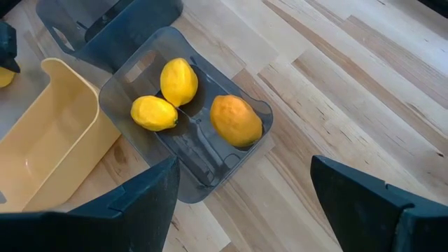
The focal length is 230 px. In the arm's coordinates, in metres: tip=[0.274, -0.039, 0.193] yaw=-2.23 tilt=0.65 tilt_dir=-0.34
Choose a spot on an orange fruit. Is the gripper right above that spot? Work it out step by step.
Orange fruit: pixel (235, 120)
Spot straight below the gripper: (272, 178)
Offset right in the picture ≈ -0.038 m
Offset up in the picture ≈ 0.065 m
Picture right, in the arm's axes = (cos(yaw), sin(yaw)) = (cos(-2.23), sin(-2.23)) = (-0.612, -0.790)
Picture up, in the arm's axes = (-sin(yaw), cos(yaw)) = (0.790, -0.612)
Move = offset right × picture right + offset up × picture up = -0.038 × (-0.612, -0.790) + 0.065 × (0.790, -0.612) = (0.075, -0.010) m
Target = tip + move = (0.274, -0.039) + (0.075, -0.010) = (0.349, -0.049) m
Length of the move = √(0.075² + (-0.010)²) = 0.076 m
Lined up (within 0.02 m)? 0.076 ≥ 0.02, so no
